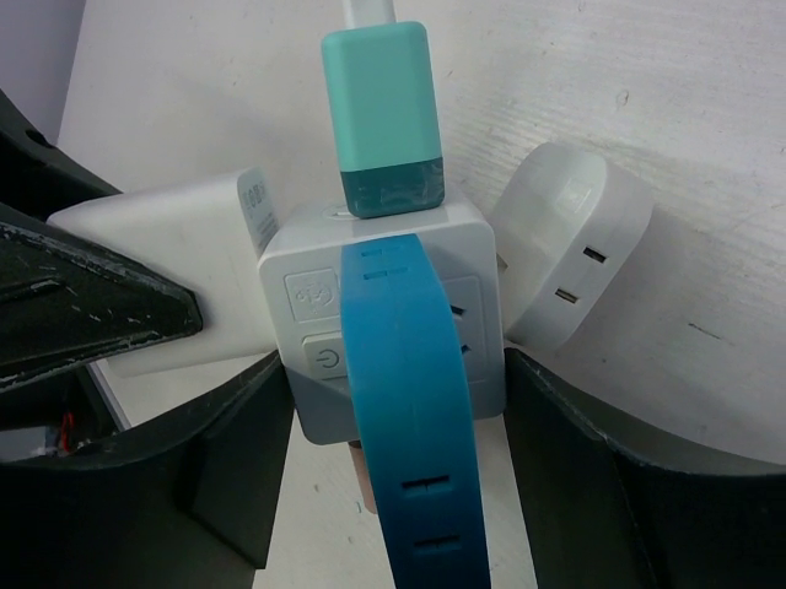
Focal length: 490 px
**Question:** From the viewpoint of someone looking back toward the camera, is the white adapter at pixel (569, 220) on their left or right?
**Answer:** left

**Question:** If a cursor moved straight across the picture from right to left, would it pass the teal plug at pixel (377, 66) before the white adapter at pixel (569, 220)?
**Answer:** no

